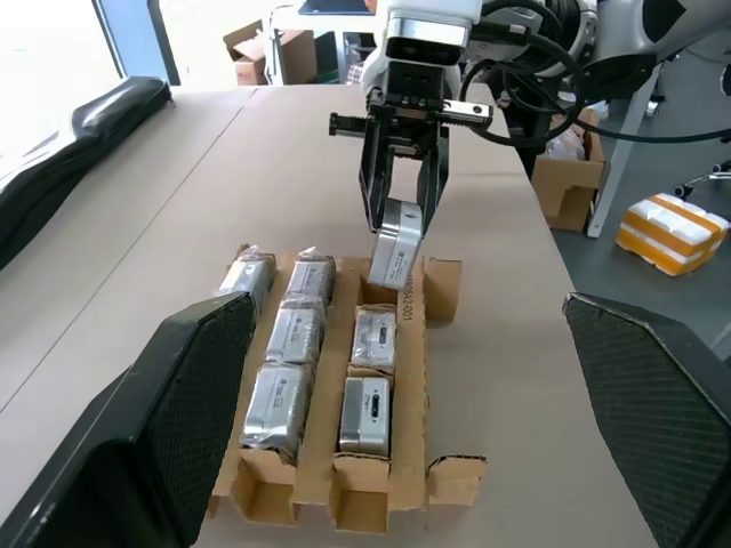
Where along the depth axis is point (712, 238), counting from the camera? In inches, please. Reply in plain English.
Relative to the camera, point (712, 238) sits at a depth of 52.5 inches.

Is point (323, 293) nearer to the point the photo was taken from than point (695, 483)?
no

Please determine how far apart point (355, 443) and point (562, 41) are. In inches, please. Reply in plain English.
The actual distance between point (355, 443) and point (562, 41) is close to 12.4 inches.

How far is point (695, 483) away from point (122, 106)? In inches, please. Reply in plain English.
Between point (695, 483) and point (122, 106), the distance is 27.0 inches.

